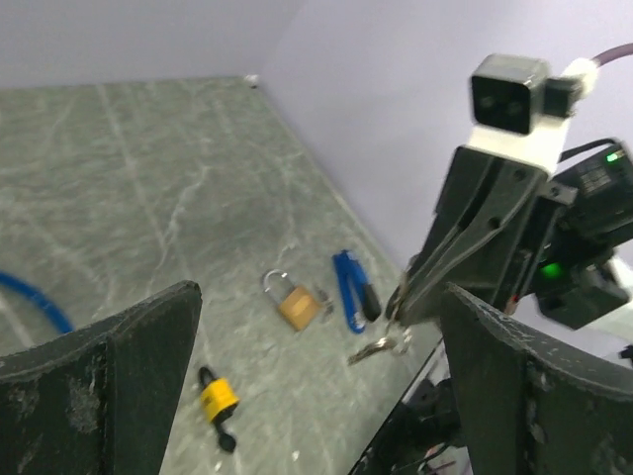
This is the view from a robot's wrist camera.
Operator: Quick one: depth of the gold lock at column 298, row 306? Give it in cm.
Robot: The range from the camera to the gold lock at column 298, row 306 is 67.1 cm.
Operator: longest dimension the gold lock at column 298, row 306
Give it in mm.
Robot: The object referred to as the gold lock at column 298, row 306 is roughly 103 mm long.
